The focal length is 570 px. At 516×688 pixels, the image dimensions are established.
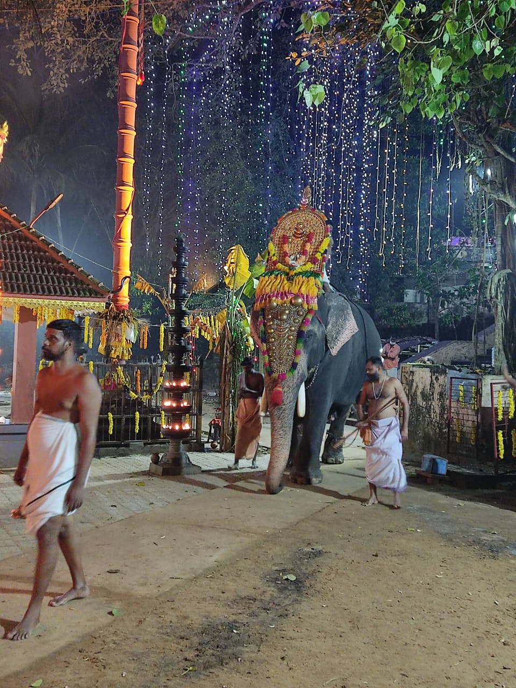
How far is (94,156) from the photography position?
30594 millimetres

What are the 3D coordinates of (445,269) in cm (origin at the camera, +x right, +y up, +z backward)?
(813, 324, -2477)

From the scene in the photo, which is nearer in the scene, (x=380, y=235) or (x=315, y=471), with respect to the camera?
(x=315, y=471)

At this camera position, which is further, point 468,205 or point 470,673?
point 468,205

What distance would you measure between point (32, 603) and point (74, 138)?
30.8 metres

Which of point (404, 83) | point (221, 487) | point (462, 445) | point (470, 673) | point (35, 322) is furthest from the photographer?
point (35, 322)

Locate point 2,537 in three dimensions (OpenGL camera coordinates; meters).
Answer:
(-2.30, -1.74, -5.17)

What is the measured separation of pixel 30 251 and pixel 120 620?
31.1ft

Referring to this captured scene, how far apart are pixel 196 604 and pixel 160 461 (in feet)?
15.2

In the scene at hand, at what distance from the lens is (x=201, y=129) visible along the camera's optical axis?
81.4ft

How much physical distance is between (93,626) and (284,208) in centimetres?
2272

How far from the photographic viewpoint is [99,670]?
2908mm

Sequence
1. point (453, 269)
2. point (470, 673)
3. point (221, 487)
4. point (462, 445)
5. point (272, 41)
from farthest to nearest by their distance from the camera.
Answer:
point (453, 269) → point (272, 41) → point (462, 445) → point (221, 487) → point (470, 673)

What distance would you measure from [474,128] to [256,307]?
5.81m

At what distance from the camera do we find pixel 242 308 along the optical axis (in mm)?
10406

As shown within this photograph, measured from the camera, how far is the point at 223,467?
29.1 feet

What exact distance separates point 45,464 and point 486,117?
9572 millimetres

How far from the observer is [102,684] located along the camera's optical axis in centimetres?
278

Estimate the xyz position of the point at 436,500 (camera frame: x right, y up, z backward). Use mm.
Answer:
(2167, -1900, -6941)

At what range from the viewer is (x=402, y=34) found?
5047 millimetres

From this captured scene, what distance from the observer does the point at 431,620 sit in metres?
3.64

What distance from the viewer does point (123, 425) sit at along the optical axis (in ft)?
32.3
